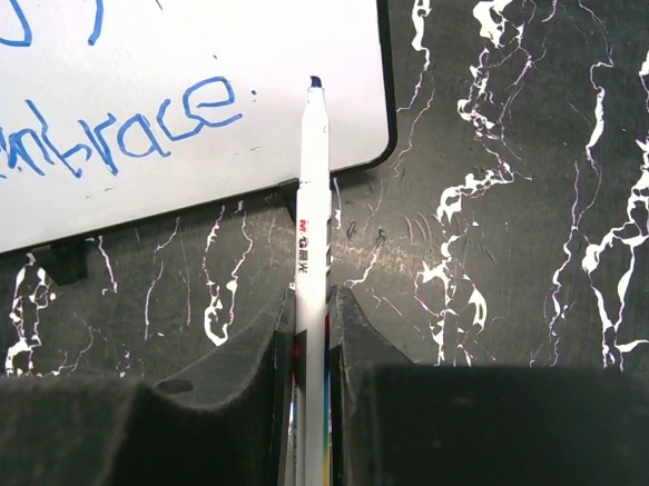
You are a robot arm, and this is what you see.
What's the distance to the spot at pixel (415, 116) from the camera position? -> 34.9 centimetres
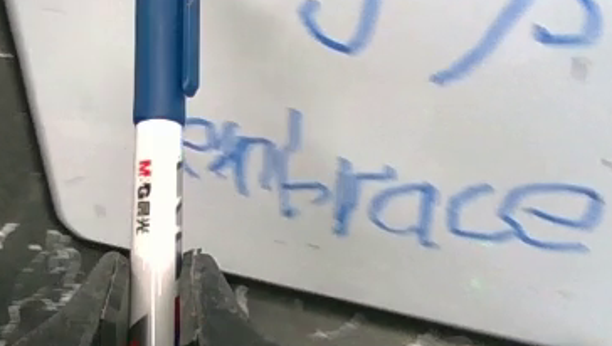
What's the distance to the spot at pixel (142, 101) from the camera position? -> 14.4 centimetres
